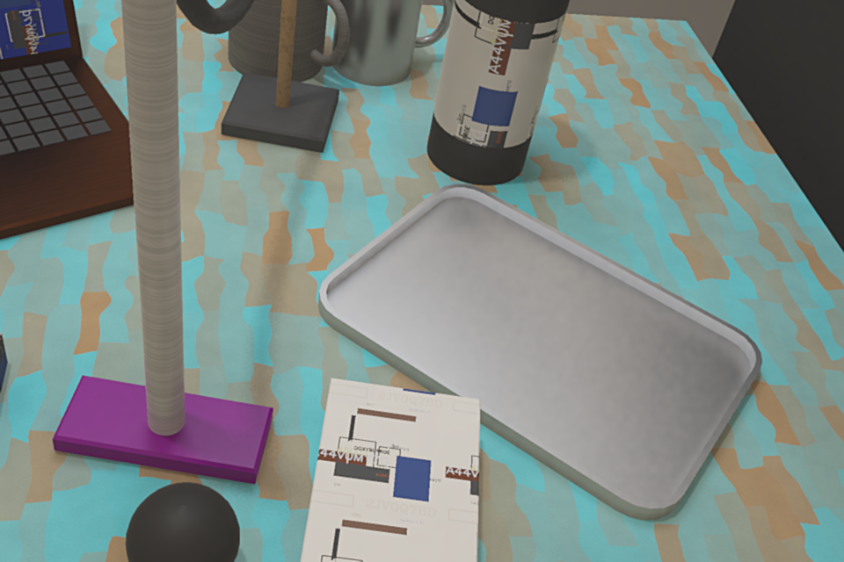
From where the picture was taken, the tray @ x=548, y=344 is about 708 millimetres away.
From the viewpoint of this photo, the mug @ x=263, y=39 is 872 millimetres away.
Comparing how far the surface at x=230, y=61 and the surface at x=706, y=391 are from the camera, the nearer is the surface at x=706, y=391.
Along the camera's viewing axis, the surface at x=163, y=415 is 574 millimetres out.
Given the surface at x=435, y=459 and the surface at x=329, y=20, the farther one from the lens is the surface at x=329, y=20.
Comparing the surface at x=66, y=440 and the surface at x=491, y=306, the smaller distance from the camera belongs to the surface at x=66, y=440.
